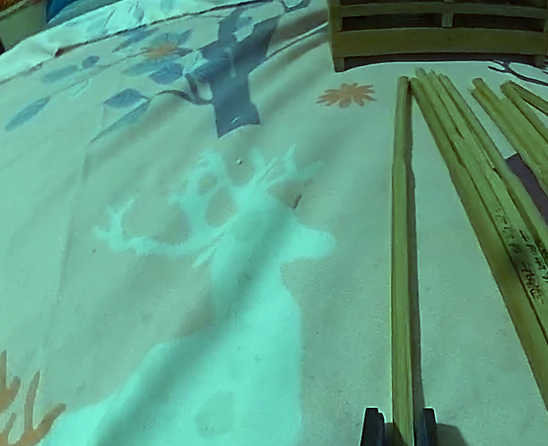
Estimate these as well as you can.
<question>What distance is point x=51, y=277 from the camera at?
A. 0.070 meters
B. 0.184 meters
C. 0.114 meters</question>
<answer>B.</answer>
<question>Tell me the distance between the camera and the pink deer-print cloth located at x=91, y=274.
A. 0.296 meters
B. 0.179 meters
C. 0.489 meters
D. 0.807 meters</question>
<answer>B.</answer>
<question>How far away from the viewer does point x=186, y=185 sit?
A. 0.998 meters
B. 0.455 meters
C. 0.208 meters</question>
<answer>C.</answer>
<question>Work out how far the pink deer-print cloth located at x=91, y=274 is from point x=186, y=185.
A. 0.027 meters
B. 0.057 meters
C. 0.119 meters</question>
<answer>B.</answer>
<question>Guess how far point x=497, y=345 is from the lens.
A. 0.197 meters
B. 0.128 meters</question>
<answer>B.</answer>
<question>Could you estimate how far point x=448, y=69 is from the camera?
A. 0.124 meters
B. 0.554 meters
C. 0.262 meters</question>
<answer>C.</answer>
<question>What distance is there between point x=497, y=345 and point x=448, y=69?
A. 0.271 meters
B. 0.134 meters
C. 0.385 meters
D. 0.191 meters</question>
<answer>D.</answer>
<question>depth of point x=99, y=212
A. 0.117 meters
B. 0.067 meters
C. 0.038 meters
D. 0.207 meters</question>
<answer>D.</answer>
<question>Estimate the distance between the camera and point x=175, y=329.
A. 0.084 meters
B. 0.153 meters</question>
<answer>B.</answer>
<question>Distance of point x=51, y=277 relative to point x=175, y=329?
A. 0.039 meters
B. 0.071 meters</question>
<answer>B.</answer>
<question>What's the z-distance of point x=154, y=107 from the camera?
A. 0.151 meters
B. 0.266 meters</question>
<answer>B.</answer>
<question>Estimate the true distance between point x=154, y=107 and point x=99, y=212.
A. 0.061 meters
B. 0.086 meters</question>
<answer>B.</answer>
